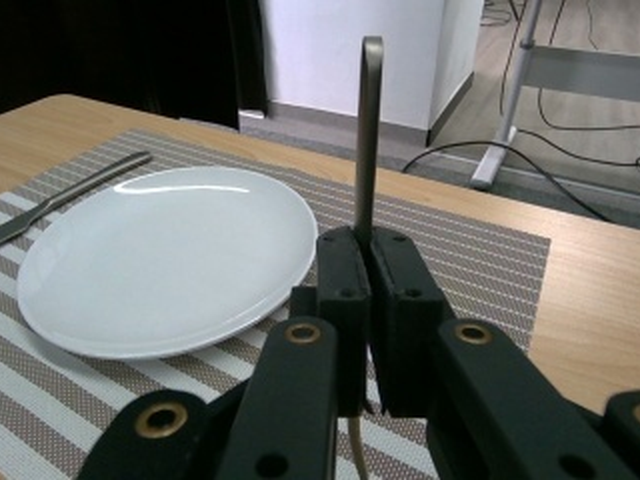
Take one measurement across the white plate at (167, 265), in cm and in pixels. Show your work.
Physical span ≈ 19.4 cm
Edges: (18, 300), (314, 226)
Span in pixels = √((314 − 18)² + (300 − 226)²) = 305 px
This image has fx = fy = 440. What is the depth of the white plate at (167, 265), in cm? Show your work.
Depth = focal length × physical span / span in pixels = 440 × 19.4 / 305 = 28.0 cm
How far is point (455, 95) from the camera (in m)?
1.946
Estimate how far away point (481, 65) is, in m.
2.500
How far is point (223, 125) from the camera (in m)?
1.518
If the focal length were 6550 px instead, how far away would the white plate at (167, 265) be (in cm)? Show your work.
Depth = focal length × physical span / span in pixels = 6550 × 19.4 / 305 = 416.6 cm
